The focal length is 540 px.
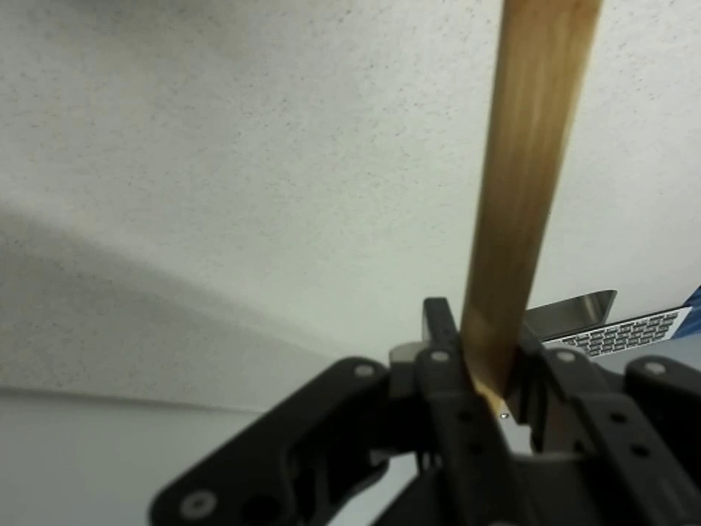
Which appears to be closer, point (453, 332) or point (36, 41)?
point (453, 332)

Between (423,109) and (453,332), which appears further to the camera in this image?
(423,109)

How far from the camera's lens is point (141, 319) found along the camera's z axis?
485 millimetres

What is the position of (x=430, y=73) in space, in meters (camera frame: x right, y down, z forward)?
(0.044, -0.104, 0.293)

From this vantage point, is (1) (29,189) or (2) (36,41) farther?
(1) (29,189)

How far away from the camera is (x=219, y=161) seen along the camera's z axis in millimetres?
337

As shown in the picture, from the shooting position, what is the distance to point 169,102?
0.282 metres

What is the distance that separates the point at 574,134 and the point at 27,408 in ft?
1.389

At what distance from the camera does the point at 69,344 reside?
404mm

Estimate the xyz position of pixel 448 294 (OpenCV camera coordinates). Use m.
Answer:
(0.129, 0.042, 0.696)

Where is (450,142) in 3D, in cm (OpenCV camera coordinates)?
(6.8, -8.2, 36.0)

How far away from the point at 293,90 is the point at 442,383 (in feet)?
0.710

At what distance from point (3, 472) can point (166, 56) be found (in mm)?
275

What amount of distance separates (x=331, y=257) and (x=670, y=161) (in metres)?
0.308

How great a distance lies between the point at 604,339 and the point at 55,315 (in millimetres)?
1135

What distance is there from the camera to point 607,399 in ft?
0.329

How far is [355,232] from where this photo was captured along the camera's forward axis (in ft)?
1.544

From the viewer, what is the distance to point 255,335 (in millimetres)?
661

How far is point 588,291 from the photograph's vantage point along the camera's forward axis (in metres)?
0.816

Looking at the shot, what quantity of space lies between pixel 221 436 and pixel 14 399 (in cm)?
23.3

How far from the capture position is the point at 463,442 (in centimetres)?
9.0

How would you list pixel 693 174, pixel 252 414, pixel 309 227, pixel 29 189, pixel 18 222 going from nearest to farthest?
1. pixel 29 189
2. pixel 18 222
3. pixel 309 227
4. pixel 693 174
5. pixel 252 414

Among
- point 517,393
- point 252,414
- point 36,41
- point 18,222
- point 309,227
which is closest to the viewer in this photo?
point 517,393
